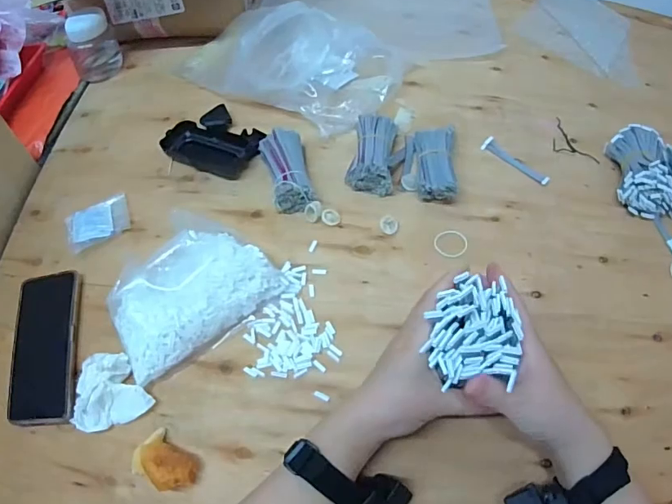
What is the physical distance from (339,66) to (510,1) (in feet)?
1.31

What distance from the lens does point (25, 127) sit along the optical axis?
2.013 ft

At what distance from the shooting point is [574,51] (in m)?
0.68

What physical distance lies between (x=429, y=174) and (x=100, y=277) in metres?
0.37

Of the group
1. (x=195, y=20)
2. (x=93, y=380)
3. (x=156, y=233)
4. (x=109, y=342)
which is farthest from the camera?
(x=195, y=20)

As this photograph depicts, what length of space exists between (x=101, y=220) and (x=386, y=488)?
1.331 ft

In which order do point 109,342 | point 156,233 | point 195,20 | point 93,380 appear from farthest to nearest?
point 195,20, point 156,233, point 109,342, point 93,380

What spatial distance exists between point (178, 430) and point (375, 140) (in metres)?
0.35

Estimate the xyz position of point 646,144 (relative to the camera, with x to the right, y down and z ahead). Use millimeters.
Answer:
(373, -128, 508)

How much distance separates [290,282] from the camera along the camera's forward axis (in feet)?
1.56

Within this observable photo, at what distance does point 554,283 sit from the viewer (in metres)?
0.47

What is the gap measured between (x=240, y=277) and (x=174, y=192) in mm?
166

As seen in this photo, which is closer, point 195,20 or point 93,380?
point 93,380

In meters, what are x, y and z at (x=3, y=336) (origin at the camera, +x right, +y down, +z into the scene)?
(-0.359, 0.092, 0.451)

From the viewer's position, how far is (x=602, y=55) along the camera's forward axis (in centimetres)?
68.3

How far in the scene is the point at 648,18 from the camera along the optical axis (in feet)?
2.55

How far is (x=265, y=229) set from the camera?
51.3 cm

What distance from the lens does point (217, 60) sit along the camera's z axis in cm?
65.6

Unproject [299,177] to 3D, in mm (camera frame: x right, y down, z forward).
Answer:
(-37, -76, 508)

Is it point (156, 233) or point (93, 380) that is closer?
point (93, 380)

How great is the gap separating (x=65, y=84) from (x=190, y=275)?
462mm

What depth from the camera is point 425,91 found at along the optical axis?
618 millimetres

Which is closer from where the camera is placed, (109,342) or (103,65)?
(109,342)
